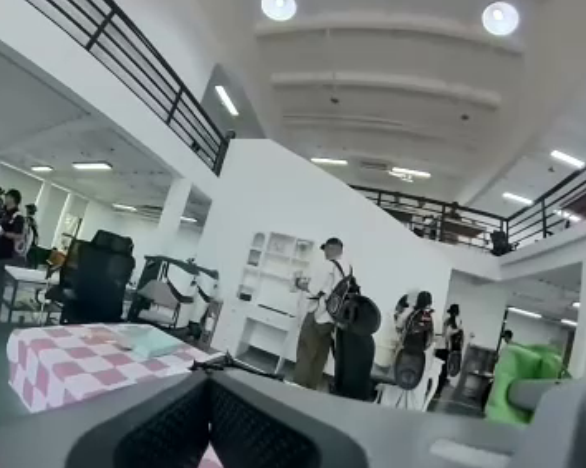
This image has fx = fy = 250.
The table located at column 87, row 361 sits 44 cm from the camera.
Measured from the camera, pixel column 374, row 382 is 151 cm away.
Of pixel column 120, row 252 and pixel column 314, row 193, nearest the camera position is pixel column 120, row 252.
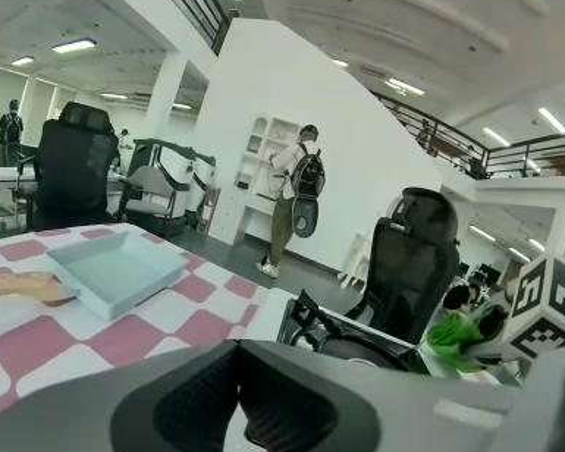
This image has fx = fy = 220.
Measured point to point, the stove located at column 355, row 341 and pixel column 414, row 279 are 64 cm apart.
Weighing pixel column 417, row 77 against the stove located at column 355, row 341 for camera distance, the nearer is the stove located at column 355, row 341.
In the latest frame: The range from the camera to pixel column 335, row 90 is 301 cm.
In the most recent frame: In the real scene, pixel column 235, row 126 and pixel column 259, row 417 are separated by 349 cm, point to point.
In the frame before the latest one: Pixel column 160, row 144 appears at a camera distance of 290 cm.
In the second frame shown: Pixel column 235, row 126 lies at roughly 312 cm from the camera.
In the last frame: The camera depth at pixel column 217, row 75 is 306 cm.
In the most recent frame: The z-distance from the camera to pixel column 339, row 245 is 330 cm.
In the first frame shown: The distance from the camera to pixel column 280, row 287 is 367 cm.
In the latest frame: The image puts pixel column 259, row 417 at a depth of 8 cm.
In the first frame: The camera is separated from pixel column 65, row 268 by 165 cm.
